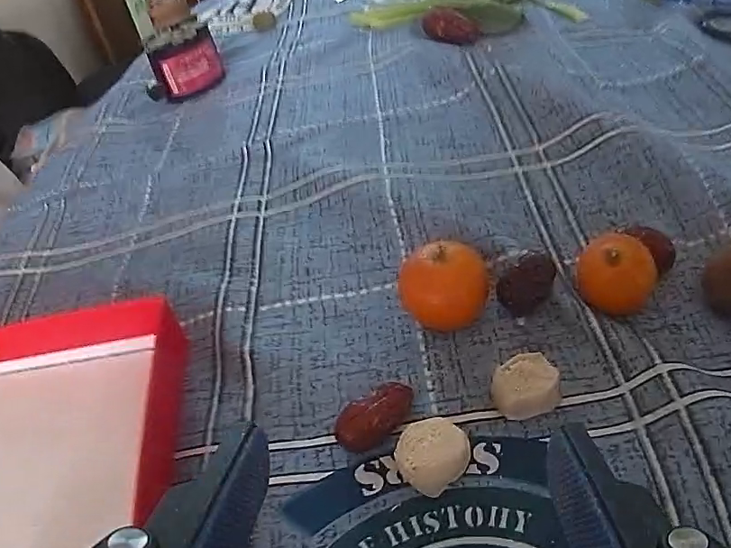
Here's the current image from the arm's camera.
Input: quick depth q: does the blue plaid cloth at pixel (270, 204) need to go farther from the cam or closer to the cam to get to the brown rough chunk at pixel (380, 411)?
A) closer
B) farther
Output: A) closer
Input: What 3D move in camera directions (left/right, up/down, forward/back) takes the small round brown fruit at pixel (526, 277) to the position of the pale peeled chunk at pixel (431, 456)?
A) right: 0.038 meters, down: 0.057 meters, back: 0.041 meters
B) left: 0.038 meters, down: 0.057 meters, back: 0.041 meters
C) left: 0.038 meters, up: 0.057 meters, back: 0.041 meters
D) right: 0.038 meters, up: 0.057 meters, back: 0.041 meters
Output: B) left: 0.038 meters, down: 0.057 meters, back: 0.041 meters
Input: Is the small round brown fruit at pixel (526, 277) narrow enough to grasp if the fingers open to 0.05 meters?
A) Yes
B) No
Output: A) Yes
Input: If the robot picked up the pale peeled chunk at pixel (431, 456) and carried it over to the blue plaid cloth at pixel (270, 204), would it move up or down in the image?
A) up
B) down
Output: A) up
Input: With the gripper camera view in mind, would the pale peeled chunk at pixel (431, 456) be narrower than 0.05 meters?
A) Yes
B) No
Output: A) Yes
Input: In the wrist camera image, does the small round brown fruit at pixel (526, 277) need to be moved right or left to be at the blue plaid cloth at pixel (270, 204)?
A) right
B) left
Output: B) left
